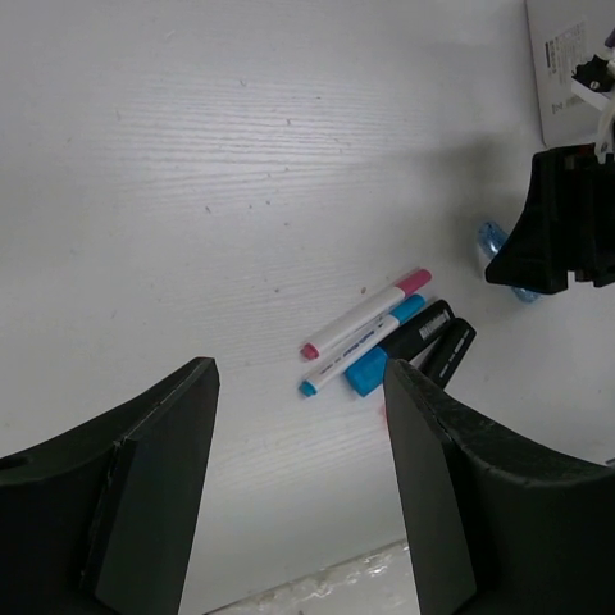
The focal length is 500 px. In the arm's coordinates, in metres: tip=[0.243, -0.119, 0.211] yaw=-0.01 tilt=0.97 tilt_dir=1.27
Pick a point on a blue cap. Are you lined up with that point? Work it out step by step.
Blue cap: at (415, 301)
Where the gripper would land if lowered vertically: (190, 345)
Gap right in the image ~ 0.174 m
Gap up in the image ~ 0.031 m
Image right, in the arm's axes = (cos(yaw), sin(yaw)) = (cos(-0.01), sin(-0.01)) = (1.000, -0.010)
Image up, in the arm's axes = (-sin(yaw), cos(yaw)) = (0.010, 1.000)
Move = gap right * image right + gap up * image up = 0.174 * (1.000, -0.010) + 0.031 * (0.010, 1.000) = (0.174, 0.029) m
Goal = tip + move = (0.243, -0.119) + (0.174, 0.029) = (0.417, -0.090) m
Length of the move = sqrt(0.174**2 + 0.029**2) = 0.176 m
Lined up (within 0.02 m)? 0.176 >= 0.02, so no
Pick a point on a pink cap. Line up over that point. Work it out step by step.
Pink cap: at (422, 276)
Where the gripper would land if lowered vertically: (190, 345)
Gap right in the image ~ 0.180 m
Gap up in the image ~ 0.052 m
Image right, in the arm's axes = (cos(yaw), sin(yaw)) = (cos(-0.01), sin(-0.01)) = (1.000, -0.010)
Image up, in the arm's axes = (-sin(yaw), cos(yaw)) = (0.010, 1.000)
Move = gap right * image right + gap up * image up = 0.180 * (1.000, -0.010) + 0.052 * (0.010, 1.000) = (0.181, 0.050) m
Goal = tip + move = (0.243, -0.119) + (0.181, 0.050) = (0.424, -0.069) m
Length of the move = sqrt(0.181**2 + 0.050**2) = 0.188 m
Lined up to begin with (within 0.02 m)? 0.188 >= 0.02, so no
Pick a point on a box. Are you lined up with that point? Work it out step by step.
Box: at (569, 31)
Where the gripper would land if lowered vertically: (190, 345)
Gap right in the image ~ 0.301 m
Gap up in the image ~ 0.257 m
Image right, in the arm's axes = (cos(yaw), sin(yaw)) = (cos(-0.01), sin(-0.01)) = (1.000, -0.010)
Image up, in the arm's axes = (-sin(yaw), cos(yaw)) = (0.010, 1.000)
Move = gap right * image right + gap up * image up = 0.301 * (1.000, -0.010) + 0.257 * (0.010, 1.000) = (0.304, 0.254) m
Goal = tip + move = (0.243, -0.119) + (0.304, 0.254) = (0.547, 0.135) m
Length of the move = sqrt(0.304**2 + 0.254**2) = 0.396 m
Lined up (within 0.02 m)? 0.396 >= 0.02, so no
